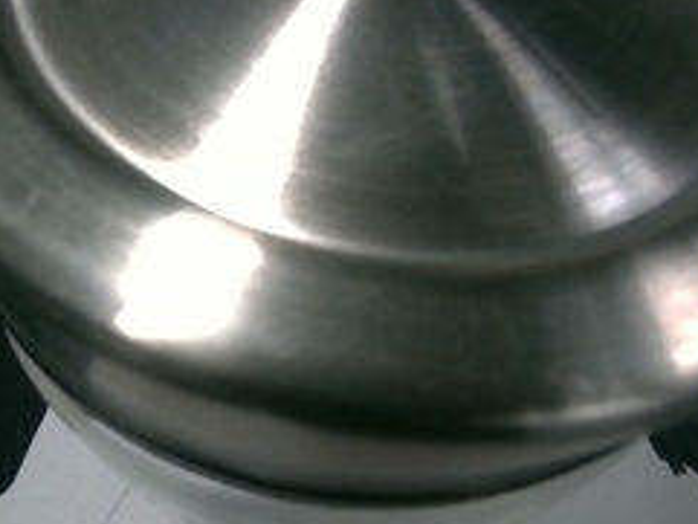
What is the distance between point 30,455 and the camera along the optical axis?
178 millimetres

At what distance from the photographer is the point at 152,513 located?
0.17 m

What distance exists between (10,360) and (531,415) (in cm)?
6.6

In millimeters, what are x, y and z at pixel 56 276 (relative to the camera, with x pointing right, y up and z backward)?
(-27, -1, -56)

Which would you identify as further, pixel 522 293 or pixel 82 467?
pixel 82 467

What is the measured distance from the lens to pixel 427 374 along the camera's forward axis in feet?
0.18

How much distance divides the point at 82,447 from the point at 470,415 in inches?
6.36

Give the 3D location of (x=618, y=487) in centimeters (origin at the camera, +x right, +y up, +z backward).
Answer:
(8.1, -6.9, -19.8)

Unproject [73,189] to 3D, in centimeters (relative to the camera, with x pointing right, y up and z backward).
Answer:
(-2.7, 0.7, -5.9)

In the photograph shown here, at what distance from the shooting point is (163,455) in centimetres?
6.9

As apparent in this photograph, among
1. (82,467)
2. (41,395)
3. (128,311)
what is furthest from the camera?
(82,467)

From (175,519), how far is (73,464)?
0.04 metres

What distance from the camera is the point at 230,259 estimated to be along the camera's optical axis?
0.06m

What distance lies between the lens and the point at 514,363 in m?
0.06

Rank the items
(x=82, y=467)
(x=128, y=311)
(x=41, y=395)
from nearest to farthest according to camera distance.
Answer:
(x=128, y=311), (x=41, y=395), (x=82, y=467)

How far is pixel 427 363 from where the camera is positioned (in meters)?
0.06

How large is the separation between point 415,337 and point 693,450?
0.05 metres

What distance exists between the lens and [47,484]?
175 mm

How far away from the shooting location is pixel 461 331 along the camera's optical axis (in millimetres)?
59

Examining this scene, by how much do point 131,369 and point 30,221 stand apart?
0.68 inches

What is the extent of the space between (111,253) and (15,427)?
0.04 m

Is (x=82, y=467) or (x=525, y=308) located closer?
(x=525, y=308)

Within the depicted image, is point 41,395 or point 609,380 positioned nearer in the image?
point 609,380
